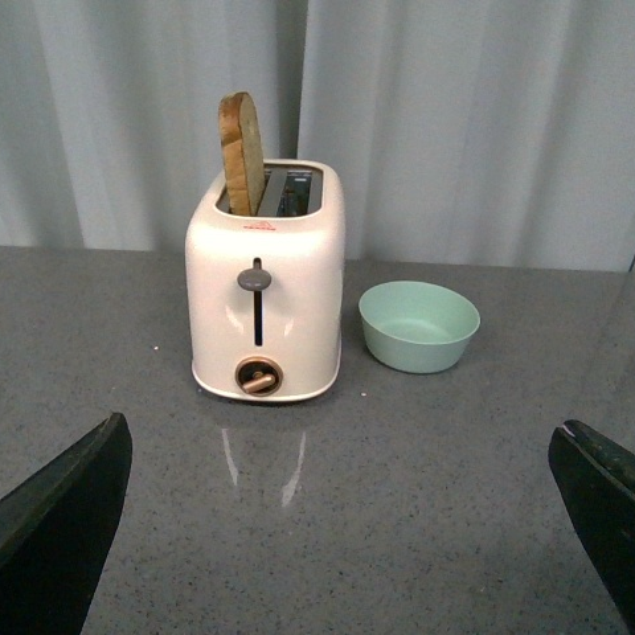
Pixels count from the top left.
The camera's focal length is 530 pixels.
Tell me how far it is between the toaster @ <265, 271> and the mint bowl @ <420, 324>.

They're about 26.4 centimetres apart.

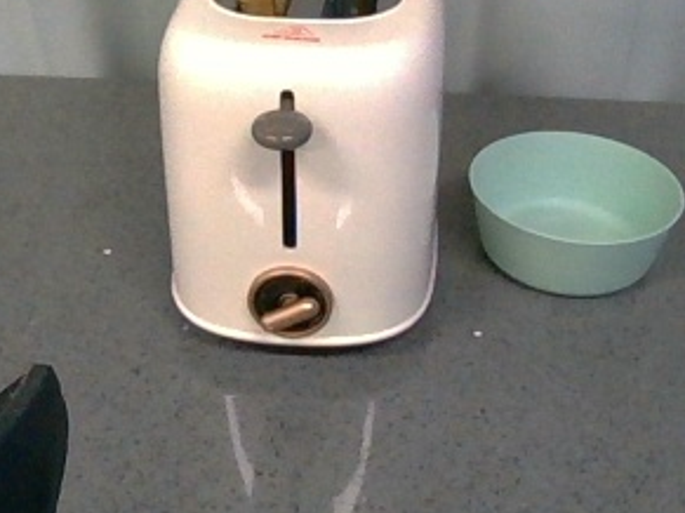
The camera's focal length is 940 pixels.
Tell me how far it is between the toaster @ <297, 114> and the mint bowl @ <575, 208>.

They're about 26.5 centimetres apart.

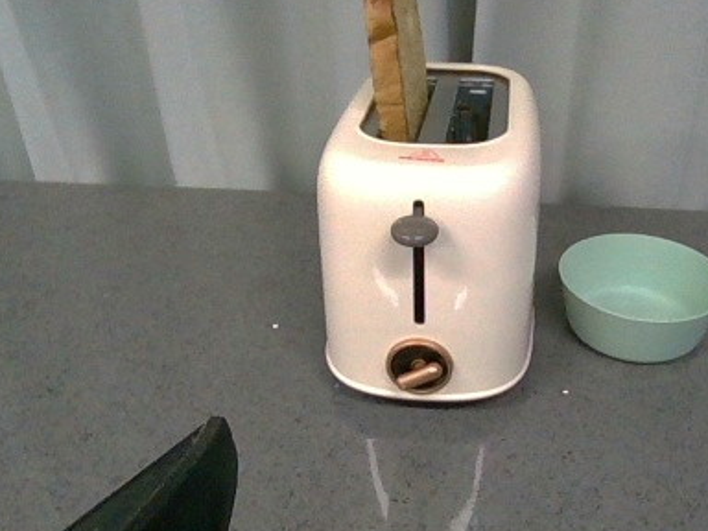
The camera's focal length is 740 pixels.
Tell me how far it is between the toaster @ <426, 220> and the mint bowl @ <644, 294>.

They're about 26.5 centimetres apart.

